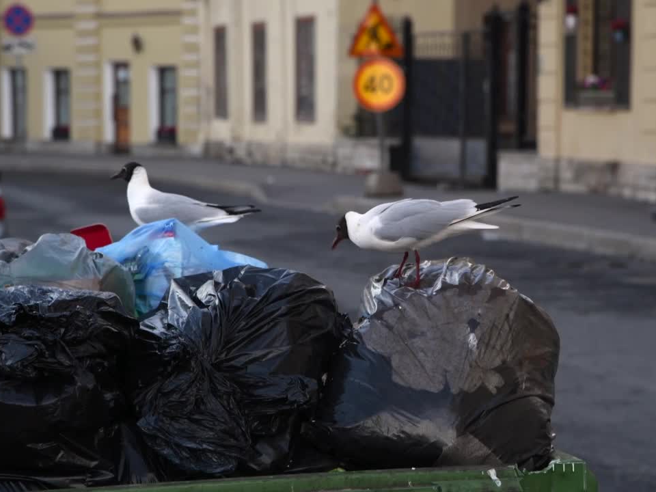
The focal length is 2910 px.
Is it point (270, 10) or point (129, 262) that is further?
point (270, 10)

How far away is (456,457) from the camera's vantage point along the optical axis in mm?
7126

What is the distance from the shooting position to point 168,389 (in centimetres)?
708

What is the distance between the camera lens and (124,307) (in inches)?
307

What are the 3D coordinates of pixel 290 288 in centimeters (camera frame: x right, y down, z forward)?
(-10, 11, 755)

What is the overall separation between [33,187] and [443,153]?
8.88 m

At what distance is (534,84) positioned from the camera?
54.4 meters

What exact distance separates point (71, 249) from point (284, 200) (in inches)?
1562

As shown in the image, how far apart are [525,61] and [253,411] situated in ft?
141

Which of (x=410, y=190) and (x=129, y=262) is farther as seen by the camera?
(x=410, y=190)

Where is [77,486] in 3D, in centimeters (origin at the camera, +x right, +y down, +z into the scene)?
(-59, 56, 680)

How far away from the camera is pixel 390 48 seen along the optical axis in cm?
4384

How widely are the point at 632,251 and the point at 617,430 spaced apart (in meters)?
16.4

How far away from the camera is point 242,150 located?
72.5 meters

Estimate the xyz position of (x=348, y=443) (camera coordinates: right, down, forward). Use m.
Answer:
(0.05, 0.49, 7.18)

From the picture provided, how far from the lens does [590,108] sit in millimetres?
45464

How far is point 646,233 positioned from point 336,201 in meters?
12.8

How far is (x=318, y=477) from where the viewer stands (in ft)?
21.4

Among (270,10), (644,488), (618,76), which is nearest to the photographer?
(644,488)

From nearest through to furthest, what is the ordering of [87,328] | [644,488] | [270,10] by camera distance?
[87,328]
[644,488]
[270,10]

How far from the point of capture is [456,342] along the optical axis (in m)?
7.27

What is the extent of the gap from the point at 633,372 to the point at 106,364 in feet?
34.9

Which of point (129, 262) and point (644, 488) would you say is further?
point (644, 488)
